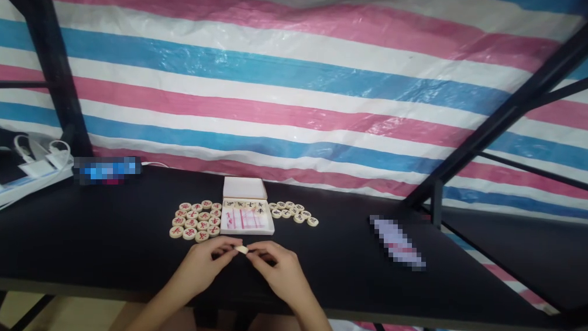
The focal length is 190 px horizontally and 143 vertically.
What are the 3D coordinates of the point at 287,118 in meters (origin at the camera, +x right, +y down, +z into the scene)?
(-0.017, -0.166, 0.488)

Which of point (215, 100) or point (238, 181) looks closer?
point (215, 100)

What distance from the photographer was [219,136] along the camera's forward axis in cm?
50.0

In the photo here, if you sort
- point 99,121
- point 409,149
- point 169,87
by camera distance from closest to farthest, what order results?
point 169,87 → point 99,121 → point 409,149

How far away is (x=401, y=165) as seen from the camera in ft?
2.204

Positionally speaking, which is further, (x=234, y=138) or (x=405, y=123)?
(x=405, y=123)

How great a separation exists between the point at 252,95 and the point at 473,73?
1.705ft

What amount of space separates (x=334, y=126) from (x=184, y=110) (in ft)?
1.337

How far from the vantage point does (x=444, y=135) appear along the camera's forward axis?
2.025ft

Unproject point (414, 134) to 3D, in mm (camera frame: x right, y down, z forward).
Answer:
(322, -116, 596)

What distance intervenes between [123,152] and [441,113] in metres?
0.916

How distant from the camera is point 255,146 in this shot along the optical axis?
0.538 m

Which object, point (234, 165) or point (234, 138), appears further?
point (234, 165)

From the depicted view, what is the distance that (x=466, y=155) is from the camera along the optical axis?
0.689 metres

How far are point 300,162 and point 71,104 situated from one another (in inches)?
26.69

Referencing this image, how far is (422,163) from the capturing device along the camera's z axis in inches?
27.12

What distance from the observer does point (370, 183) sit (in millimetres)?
758

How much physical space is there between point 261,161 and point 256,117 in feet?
0.630

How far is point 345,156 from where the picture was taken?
61.0 centimetres

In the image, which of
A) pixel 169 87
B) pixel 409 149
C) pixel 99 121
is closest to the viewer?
pixel 169 87

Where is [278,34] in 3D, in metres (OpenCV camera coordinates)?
(-0.028, -0.340, 0.337)

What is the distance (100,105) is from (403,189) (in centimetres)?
102.3

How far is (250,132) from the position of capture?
0.509 metres
